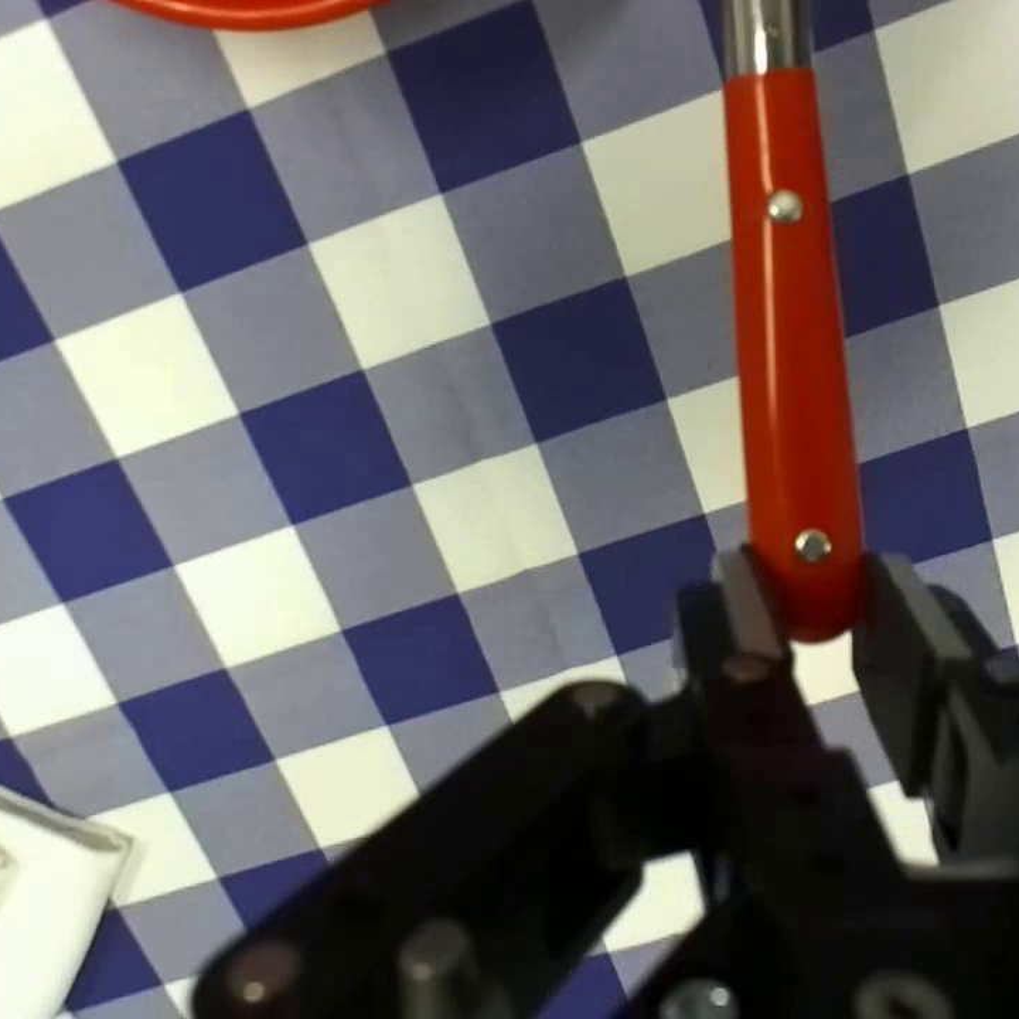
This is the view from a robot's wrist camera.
Q1. Along whichever side is longest, how long is the red handle, in cm? A rough figure will do.
A1. 9

